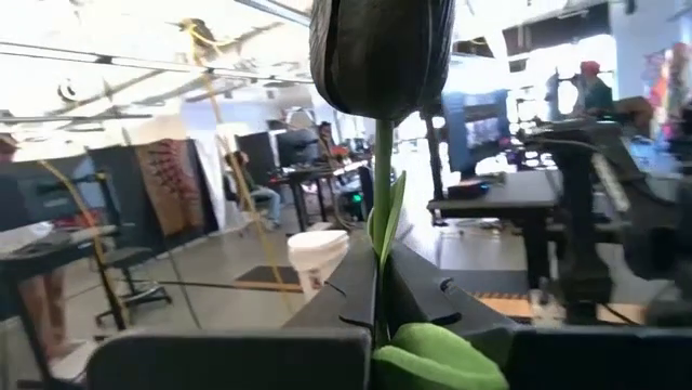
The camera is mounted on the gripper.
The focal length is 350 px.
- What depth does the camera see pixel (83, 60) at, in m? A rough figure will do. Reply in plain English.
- Pixel (83, 60) sits about 3.8m away.
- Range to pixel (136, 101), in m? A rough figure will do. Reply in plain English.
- About 5.1m.
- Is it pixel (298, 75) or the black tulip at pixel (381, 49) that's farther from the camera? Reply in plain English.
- Pixel (298, 75) is the farther one.
